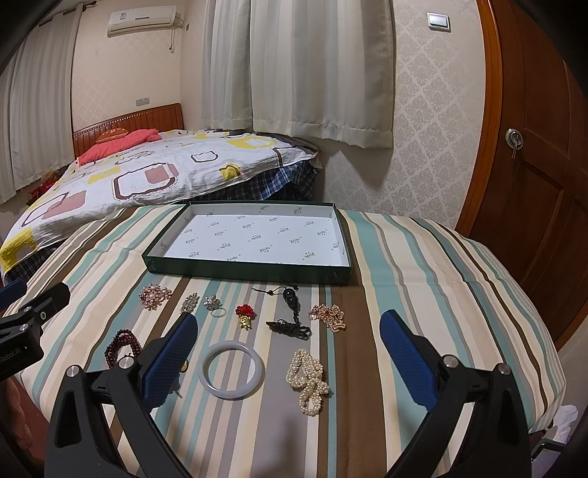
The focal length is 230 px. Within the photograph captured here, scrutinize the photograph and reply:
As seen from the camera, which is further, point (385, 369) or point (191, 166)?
point (191, 166)

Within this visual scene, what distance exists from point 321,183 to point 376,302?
91.9 centimetres

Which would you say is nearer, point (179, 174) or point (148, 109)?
point (179, 174)

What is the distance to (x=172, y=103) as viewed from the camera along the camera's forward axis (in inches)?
79.38

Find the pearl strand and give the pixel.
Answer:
[308, 381]

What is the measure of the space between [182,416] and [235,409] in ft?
0.180

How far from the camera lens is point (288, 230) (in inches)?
17.08

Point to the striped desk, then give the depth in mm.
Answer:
[423, 265], 358 mm

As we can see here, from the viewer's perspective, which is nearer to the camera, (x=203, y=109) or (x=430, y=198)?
(x=430, y=198)

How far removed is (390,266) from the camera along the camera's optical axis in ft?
1.160

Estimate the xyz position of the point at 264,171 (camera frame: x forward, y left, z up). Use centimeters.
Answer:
(89.1, 9.6, 33.4)

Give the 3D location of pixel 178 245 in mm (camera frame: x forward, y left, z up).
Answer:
(390, 204, 13)

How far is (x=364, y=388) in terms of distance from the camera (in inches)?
7.50

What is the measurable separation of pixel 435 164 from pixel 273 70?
0.866 meters

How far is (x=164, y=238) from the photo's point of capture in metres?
0.376

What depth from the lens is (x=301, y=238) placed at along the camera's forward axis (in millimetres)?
413

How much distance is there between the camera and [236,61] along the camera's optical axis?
96.1cm

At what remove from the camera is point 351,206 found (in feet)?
3.342

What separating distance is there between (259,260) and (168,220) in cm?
27.6
